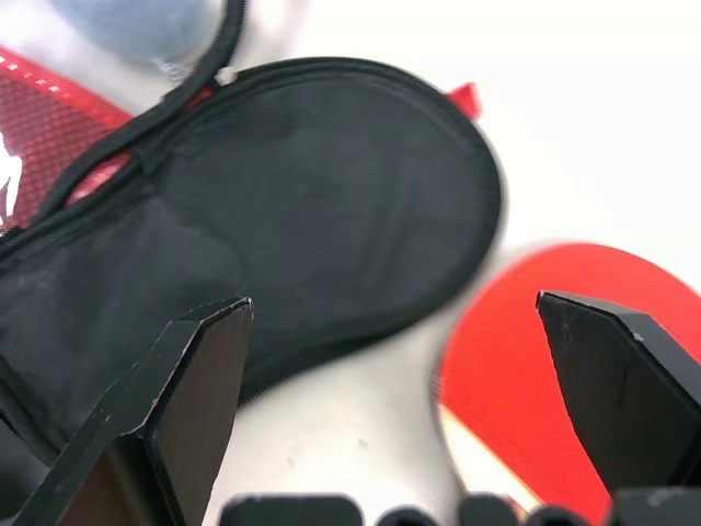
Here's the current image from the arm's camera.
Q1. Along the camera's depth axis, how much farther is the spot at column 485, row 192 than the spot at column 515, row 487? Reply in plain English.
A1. The spot at column 485, row 192 is farther by 5.8 cm.

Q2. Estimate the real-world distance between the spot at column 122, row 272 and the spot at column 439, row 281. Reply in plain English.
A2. Estimated: 15.5 cm.

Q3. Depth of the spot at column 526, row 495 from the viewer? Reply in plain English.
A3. The depth is 18.4 cm.

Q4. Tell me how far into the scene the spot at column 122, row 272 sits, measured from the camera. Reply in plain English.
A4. It's roughly 20.1 cm from the lens.

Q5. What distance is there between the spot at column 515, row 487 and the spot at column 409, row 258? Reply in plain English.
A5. Somewhere around 11.5 cm.

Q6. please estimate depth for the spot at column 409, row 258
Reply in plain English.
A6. Depth: 22.6 cm.

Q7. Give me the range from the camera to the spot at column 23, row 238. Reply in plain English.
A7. It's about 19.7 cm away.

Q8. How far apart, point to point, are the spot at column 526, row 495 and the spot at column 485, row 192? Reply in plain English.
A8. Estimated: 15.2 cm.

